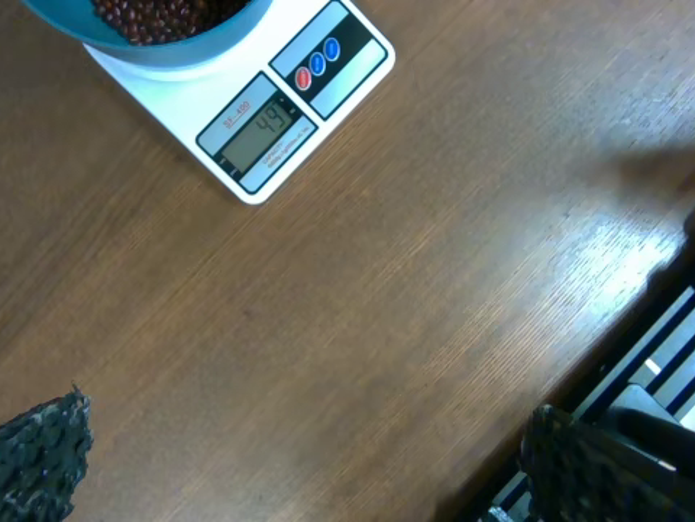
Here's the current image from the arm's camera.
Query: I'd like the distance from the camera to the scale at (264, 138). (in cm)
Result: 32.4 centimetres
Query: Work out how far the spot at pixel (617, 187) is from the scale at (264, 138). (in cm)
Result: 26.6 centimetres
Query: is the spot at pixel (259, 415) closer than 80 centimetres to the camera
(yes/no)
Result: yes
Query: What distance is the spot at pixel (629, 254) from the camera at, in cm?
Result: 36.6 centimetres
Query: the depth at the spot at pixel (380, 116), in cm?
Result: 35.0 centimetres
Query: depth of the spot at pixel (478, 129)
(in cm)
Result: 35.7 centimetres
